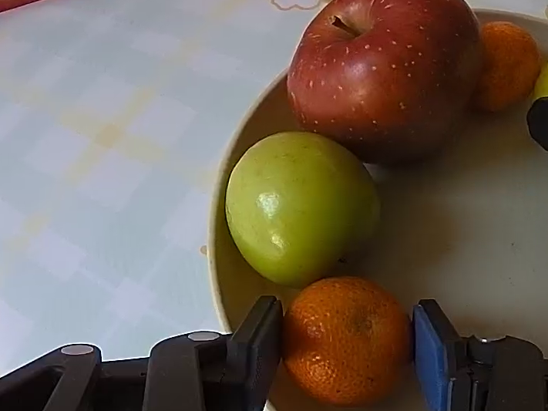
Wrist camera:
To get the green apple at (300, 197) to the position of the red apple at (382, 75), move it in camera terms 23 mm to the right, 36 mm up and 12 mm forward.
direction to move the red apple at (382, 75) to reach the cream plate at (545, 250), left or right: right
Sliding the cream plate at (545, 250) over to the red apple at (382, 75) would move it in the image in this vertical direction: up.
